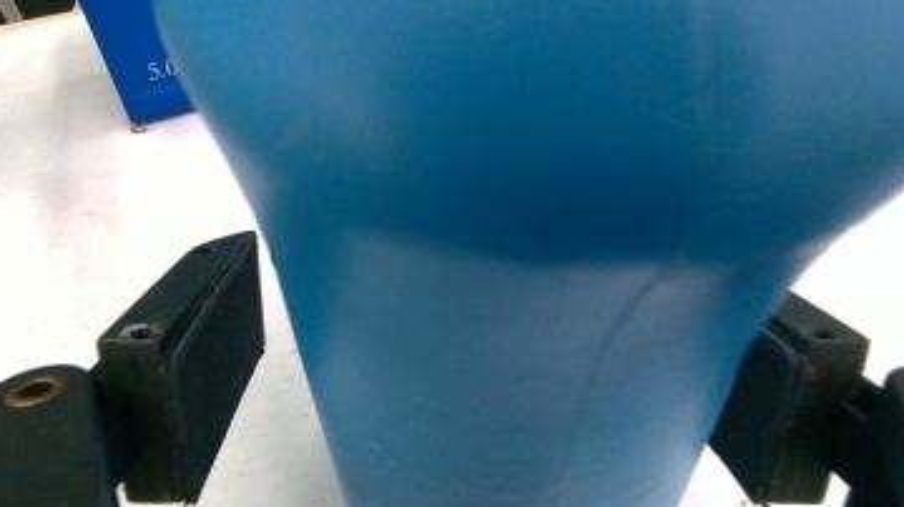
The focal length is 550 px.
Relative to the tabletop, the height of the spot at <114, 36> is 53mm.
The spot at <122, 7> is 66mm above the tabletop.
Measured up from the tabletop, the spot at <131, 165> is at 0mm.
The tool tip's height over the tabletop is 82mm.
